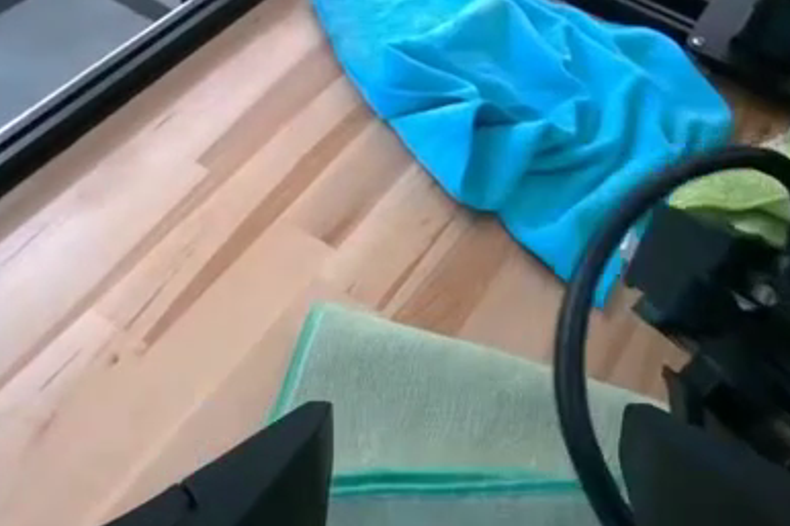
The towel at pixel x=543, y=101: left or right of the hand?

Right

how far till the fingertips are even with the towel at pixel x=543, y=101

0.391 m

